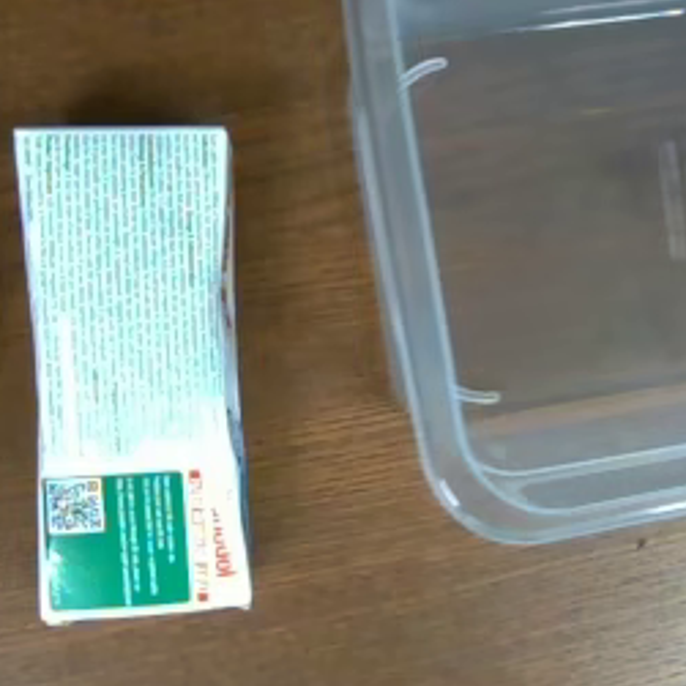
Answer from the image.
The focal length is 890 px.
Operator: Hey, how wide's the white-and-green carton at (127, 187)?
Robot: My estimate is 4.6 cm.
Operator: How long is the white-and-green carton at (127, 187) physically?
Robot: It's about 11.7 cm long.
